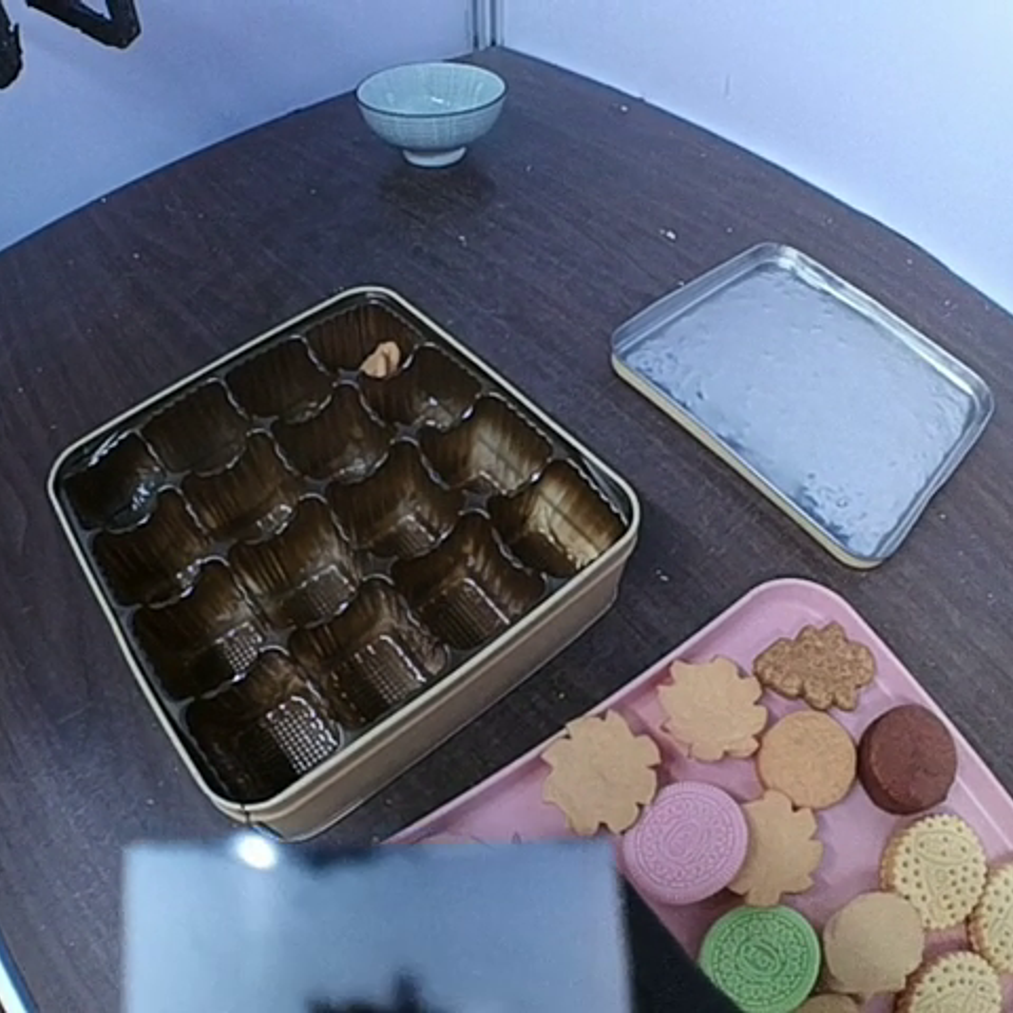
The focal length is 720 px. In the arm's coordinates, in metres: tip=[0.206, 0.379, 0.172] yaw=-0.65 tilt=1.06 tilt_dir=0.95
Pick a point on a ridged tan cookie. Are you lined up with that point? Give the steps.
Ridged tan cookie: at (931, 859)
Spot straight below the gripper: (465, 934)
Error right in the picture ~ 0.180 m
Error up in the picture ~ 0.000 m
Picture right, in the arm's axes = (cos(yaw), sin(yaw)) = (cos(-0.65), sin(-0.65)) = (0.796, -0.605)
Picture up, in the arm's axes = (-sin(yaw), cos(yaw)) = (0.605, 0.796)
Move = error right * picture right + error up * picture up = 0.180 * (0.796, -0.605) + 0.000 * (0.605, 0.796) = (0.143, -0.109) m
New position = tip + move = (0.206, 0.379) + (0.143, -0.109) = (0.349, 0.270) m
Length of the move = sqrt(0.143**2 + (-0.109)**2) = 0.180 m
Lined up (within 0.02 m)? 0.180 >= 0.02, so no
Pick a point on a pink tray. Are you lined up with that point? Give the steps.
Pink tray: at (501, 811)
Spot straight below the gripper: (465, 934)
Error right in the picture ~ 0.015 m
Error up in the picture ~ 0.044 m
Picture right, in the arm's axes = (cos(yaw), sin(yaw)) = (cos(-0.65), sin(-0.65)) = (0.796, -0.605)
Picture up, in the arm's axes = (-sin(yaw), cos(yaw)) = (0.605, 0.796)
Move = error right * picture right + error up * picture up = 0.015 * (0.796, -0.605) + 0.044 * (0.605, 0.796) = (0.039, 0.026) m
New position = tip + move = (0.206, 0.379) + (0.039, 0.026) = (0.245, 0.405) m
Length of the move = sqrt(0.039**2 + 0.026**2) = 0.047 m
Lined up (within 0.02 m)? 0.047 >= 0.02, so no
